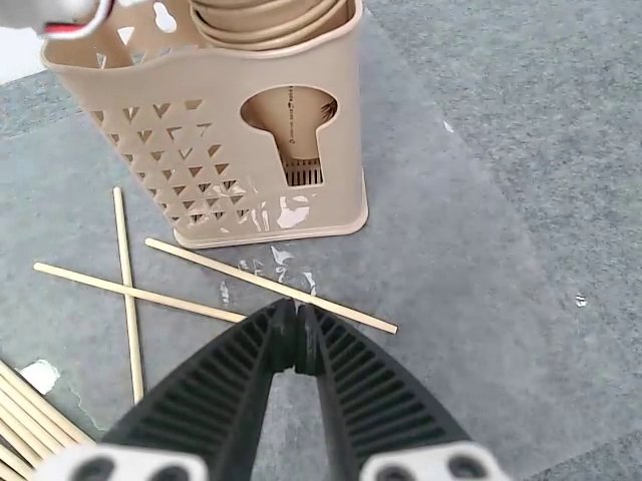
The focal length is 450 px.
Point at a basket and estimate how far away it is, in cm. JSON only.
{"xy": [242, 201], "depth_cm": 28.8}
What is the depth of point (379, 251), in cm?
32.1
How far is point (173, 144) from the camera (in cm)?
24.3
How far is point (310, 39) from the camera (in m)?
0.199
